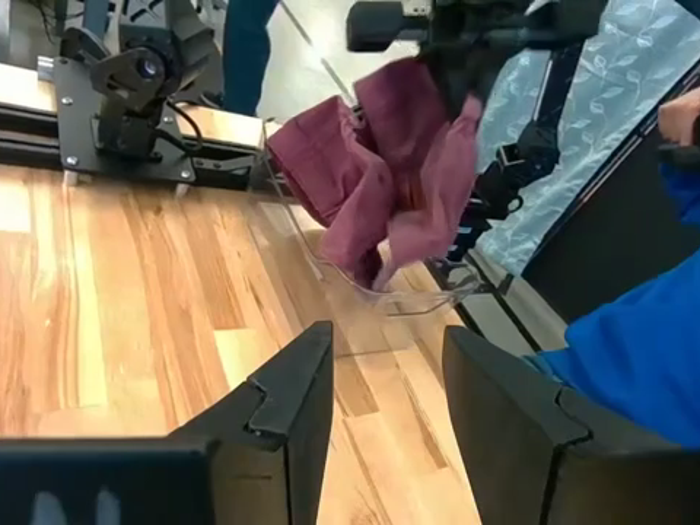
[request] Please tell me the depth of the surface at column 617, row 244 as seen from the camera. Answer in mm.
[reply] I'd estimate 2196 millimeters.
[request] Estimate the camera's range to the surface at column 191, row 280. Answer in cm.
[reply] 45.2 centimeters from the camera.
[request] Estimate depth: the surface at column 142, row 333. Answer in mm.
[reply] Looks like 389 millimeters.
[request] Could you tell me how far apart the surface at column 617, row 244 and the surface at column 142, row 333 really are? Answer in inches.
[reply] It's about 91.0 inches.
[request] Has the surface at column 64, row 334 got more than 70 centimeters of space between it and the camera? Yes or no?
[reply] No.
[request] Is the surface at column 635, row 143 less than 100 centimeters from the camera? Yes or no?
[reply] No.
